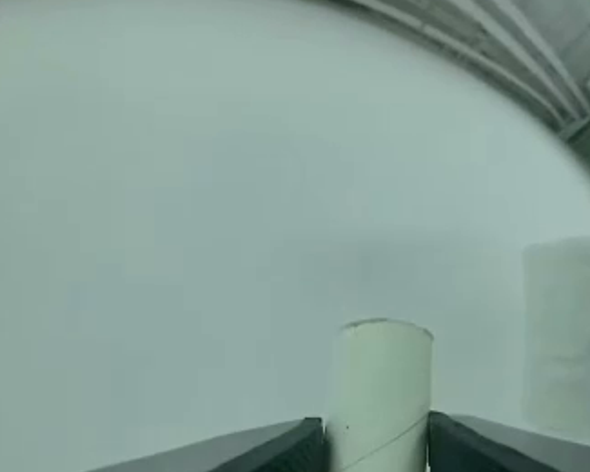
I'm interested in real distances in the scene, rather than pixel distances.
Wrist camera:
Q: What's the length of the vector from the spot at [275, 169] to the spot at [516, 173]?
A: roughly 85.0 centimeters
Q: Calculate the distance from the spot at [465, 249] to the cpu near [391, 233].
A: no cpu visible
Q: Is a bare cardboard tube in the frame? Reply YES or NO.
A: YES
